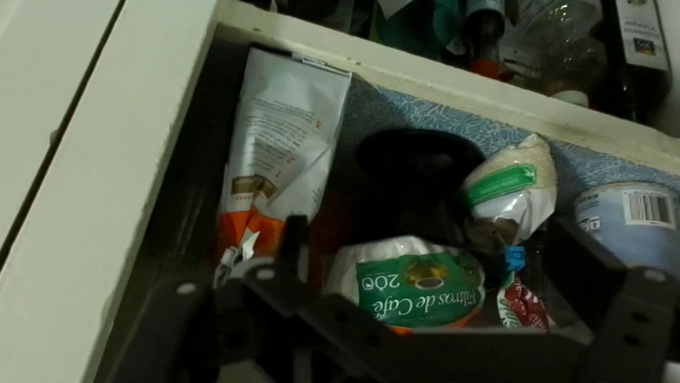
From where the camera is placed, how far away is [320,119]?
0.284 metres

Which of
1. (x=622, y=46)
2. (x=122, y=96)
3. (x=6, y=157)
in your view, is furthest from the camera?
(x=622, y=46)

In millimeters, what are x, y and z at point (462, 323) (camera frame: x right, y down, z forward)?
(84, 90, 301)

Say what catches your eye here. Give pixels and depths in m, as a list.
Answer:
- blue canister [631,227]: 0.373 m
- packet [284,131]: 0.270 m
- green-labelled coffee filter pack [421,287]: 0.296 m
- clipped bag [511,191]: 0.351 m

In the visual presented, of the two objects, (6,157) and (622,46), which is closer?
(6,157)

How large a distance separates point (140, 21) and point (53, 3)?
4.2cm

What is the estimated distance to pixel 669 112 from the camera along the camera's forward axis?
17.22 inches

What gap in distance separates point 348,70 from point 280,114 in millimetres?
65

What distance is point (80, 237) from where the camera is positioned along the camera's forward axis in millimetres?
195

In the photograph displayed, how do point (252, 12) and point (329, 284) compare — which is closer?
point (252, 12)

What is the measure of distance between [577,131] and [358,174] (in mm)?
201

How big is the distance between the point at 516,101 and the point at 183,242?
1.197 feet

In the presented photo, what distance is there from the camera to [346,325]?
0.089m

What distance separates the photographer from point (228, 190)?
25.9 cm

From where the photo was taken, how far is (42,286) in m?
0.184

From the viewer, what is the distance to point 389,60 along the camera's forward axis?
1.001ft

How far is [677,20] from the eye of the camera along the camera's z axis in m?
0.465

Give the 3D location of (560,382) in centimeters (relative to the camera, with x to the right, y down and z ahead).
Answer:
(4.1, 3.6, 8.2)
